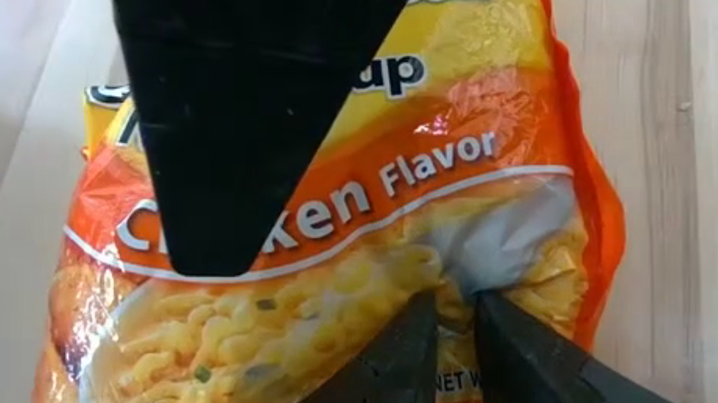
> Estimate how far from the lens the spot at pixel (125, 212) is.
~0.121 metres
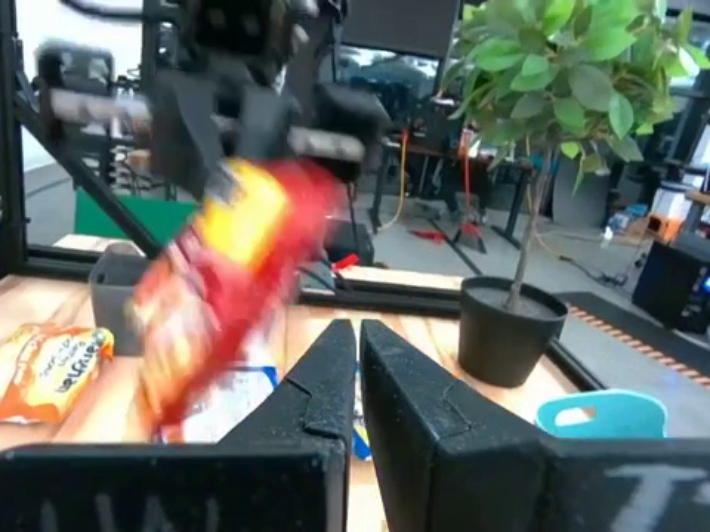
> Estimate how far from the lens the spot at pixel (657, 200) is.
~4.758 metres
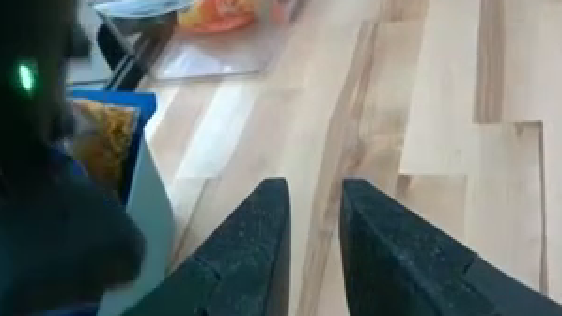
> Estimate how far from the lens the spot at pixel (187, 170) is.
~0.486 metres
